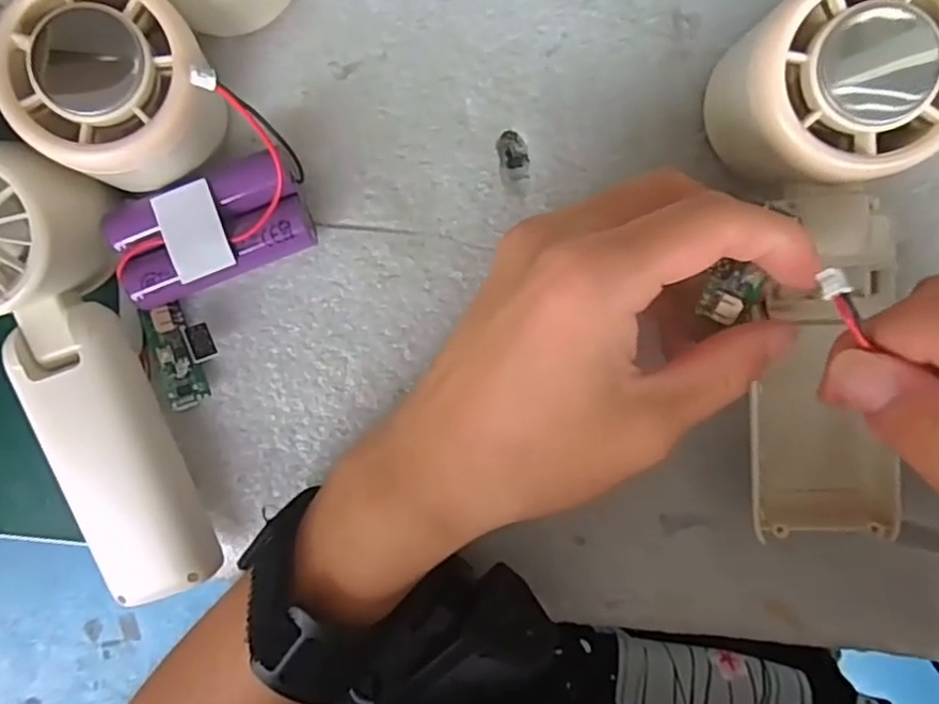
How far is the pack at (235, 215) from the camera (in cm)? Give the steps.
Endpoints: (119, 277), (305, 205)
Real span ≈ 6.9 cm
Span in the image = √((305 − 119)² + (277 − 205)²) = 199 px
Focal length ≈ 680 px
Depth = focal length × real span ÷ span in the image = 680 × 6.9 ÷ 199 = 23.6 cm
